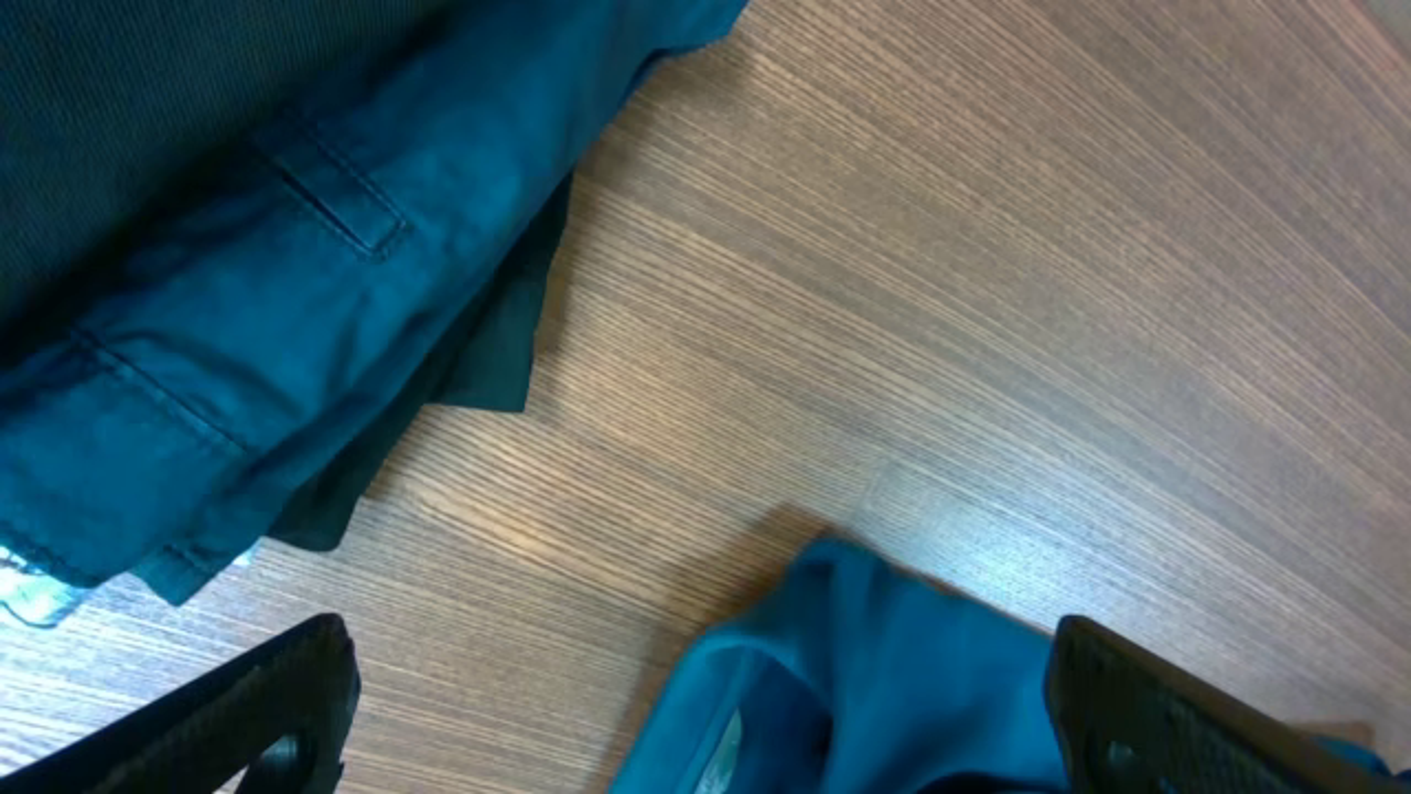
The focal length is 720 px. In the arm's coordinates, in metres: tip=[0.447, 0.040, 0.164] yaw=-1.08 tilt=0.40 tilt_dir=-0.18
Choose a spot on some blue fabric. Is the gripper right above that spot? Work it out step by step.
Blue fabric: at (292, 287)
Spot straight below the gripper: (583, 420)
Offset right in the picture ≈ -0.073 m
Offset up in the picture ≈ 0.047 m
Picture right, in the arm's axes = (cos(yaw), sin(yaw)) = (cos(-1.08), sin(-1.08)) = (0.471, -0.882)
Picture up, in the arm's axes = (-sin(yaw), cos(yaw)) = (0.882, 0.471)
Move = offset right × picture right + offset up × picture up = -0.073 × (0.471, -0.882) + 0.047 × (0.882, 0.471) = (0.007, 0.087) m
Target = tip + move = (0.447, 0.040) + (0.007, 0.087) = (0.454, 0.127) m
Length of the move = √(0.007² + 0.087²) = 0.087 m
Lined up (within 0.02 m)? 0.087 ≥ 0.02, so no
